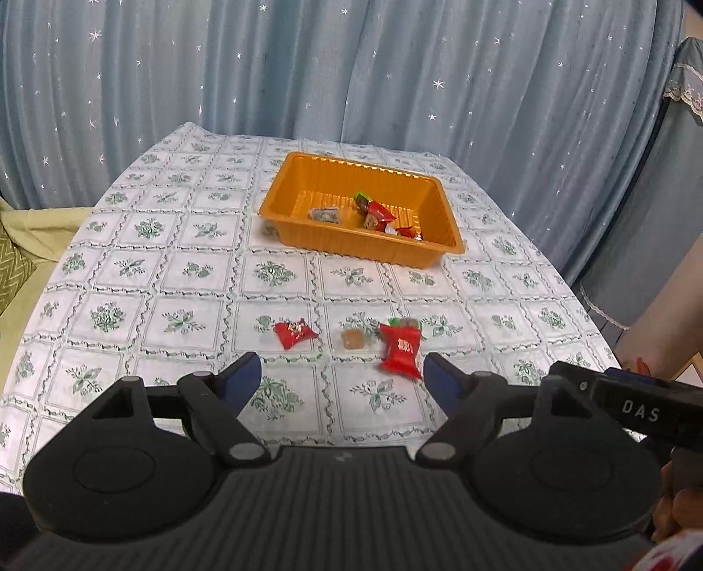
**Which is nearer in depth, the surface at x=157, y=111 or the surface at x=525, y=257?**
The surface at x=525, y=257.

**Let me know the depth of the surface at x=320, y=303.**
38.6 centimeters.

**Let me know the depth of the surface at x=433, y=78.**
76.0 centimeters.

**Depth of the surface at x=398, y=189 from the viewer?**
56.3 centimeters.

